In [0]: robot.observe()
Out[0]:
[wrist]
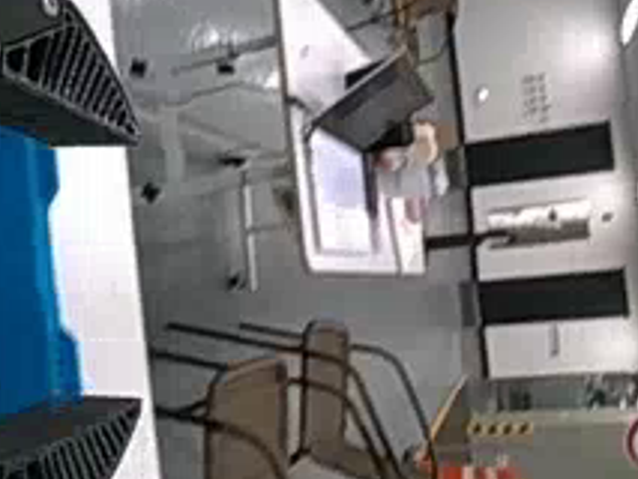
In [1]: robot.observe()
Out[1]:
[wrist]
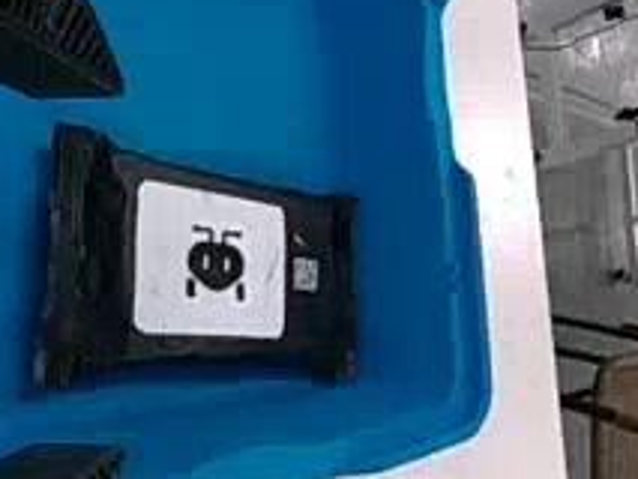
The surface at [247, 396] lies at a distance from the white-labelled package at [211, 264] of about 0.06 m.
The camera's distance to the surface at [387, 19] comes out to 0.32 m.
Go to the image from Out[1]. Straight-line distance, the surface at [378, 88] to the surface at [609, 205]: 2.12 m.
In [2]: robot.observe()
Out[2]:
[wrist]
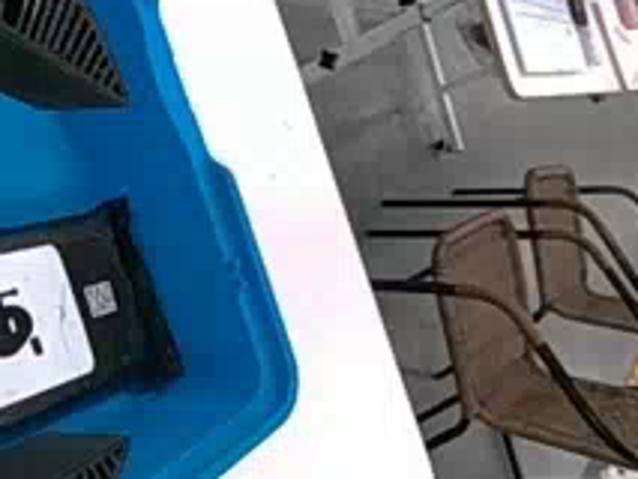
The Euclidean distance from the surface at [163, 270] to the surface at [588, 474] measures 3.02 m.
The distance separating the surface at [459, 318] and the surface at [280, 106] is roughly 0.96 m.
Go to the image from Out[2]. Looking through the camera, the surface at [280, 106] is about 0.47 m away.
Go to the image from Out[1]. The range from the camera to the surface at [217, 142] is 0.30 m.
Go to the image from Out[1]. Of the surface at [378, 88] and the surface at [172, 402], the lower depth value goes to the surface at [172, 402].
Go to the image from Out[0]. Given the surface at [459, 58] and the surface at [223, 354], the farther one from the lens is the surface at [459, 58].
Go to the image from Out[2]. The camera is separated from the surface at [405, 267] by 2.00 m.
